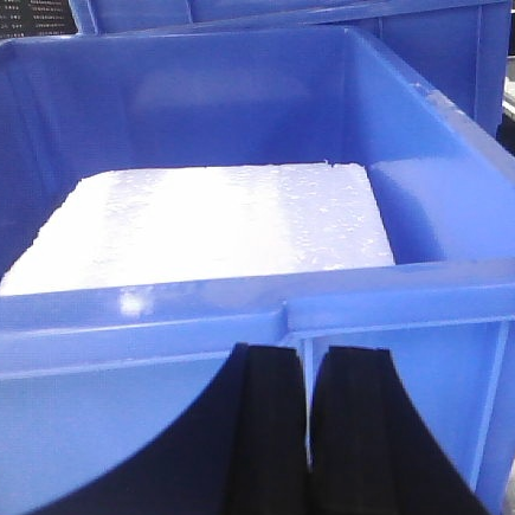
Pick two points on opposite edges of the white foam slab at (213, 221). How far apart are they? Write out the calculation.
True size ~ 24.9 cm
Edge pixels: (37, 235), (378, 208)
Apparent size = sqrt((378 - 37)**2 + (235 - 208)**2) = 342 px
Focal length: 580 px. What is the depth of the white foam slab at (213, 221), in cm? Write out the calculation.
Distance = focal length * true size / apparent size = 580 * 24.9 / 342 = 42.2 cm
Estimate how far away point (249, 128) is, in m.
0.60
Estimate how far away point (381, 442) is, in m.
0.09
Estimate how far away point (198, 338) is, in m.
0.17
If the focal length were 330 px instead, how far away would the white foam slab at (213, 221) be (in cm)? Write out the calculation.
Distance = focal length * true size / apparent size = 330 * 24.9 / 342 = 24.0 cm
